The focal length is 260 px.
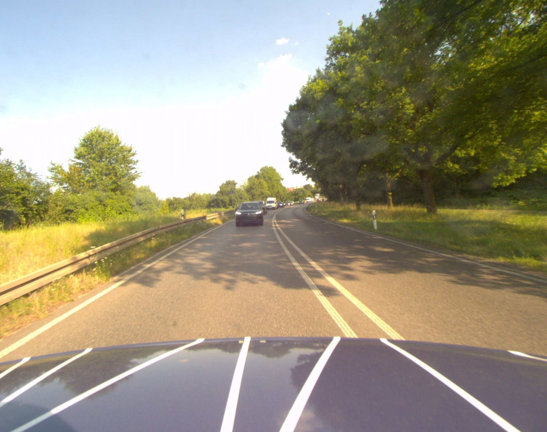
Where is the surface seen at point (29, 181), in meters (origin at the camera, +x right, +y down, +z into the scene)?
(-15.99, -2.24, 15.65)

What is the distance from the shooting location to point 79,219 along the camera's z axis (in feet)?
58.8

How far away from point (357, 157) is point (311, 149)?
21.9ft

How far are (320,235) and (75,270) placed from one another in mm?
9798

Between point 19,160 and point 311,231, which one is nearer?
point 311,231

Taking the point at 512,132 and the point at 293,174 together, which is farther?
the point at 293,174

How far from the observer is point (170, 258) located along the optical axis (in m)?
8.21

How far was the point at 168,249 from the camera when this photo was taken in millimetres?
9365

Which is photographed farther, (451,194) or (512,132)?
(451,194)

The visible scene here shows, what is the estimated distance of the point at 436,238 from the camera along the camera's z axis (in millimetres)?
10637

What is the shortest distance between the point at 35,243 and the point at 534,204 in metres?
34.5

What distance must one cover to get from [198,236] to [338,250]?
291 inches

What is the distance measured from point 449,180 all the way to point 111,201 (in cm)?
3737

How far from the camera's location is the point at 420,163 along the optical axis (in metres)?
19.5

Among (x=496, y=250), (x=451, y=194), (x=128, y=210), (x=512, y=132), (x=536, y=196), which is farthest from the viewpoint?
(x=451, y=194)

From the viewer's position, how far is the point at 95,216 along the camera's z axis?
19.4 metres

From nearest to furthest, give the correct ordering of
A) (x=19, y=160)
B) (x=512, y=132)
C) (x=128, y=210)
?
1. (x=512, y=132)
2. (x=19, y=160)
3. (x=128, y=210)

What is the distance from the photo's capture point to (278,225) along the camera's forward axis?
59.5 ft

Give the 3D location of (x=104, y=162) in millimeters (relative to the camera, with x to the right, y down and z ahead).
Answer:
(-16533, -5206, 23997)

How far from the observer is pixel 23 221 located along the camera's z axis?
1579cm

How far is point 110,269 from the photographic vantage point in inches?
231

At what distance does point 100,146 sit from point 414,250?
26.7 metres

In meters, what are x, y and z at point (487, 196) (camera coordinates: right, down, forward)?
(23.50, -2.25, 31.92)
